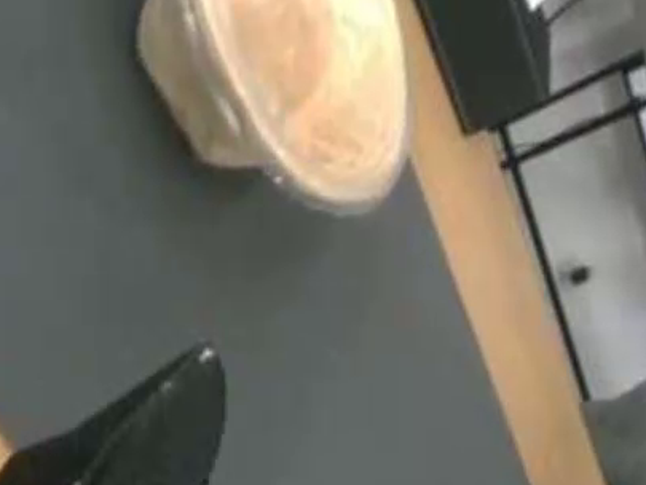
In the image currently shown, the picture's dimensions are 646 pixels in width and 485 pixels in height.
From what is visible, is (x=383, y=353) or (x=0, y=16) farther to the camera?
(x=383, y=353)

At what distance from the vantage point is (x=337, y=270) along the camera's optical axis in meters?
0.47

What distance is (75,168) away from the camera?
0.31m

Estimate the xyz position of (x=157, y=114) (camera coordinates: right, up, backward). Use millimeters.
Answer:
(-70, 42, -362)

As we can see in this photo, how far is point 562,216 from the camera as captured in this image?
316.6cm

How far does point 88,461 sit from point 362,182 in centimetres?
27.8

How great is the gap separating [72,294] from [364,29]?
8.51 inches

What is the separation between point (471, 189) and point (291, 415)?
0.42 m

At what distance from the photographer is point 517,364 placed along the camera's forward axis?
30.39 inches

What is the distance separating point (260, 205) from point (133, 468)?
0.32 metres

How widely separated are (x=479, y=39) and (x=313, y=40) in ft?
1.18

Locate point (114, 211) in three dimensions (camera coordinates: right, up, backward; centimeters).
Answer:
(-7.9, 0.8, -32.5)

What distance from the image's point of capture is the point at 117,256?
1.050 feet

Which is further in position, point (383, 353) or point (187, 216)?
point (383, 353)

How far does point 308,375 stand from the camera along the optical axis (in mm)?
419

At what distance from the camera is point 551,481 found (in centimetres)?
78.4

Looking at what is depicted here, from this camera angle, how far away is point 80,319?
29.6cm

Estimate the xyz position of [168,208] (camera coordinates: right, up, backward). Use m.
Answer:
(-0.064, 0.010, -0.354)

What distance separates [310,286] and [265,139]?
14.6 cm

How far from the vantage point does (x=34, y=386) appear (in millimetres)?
273
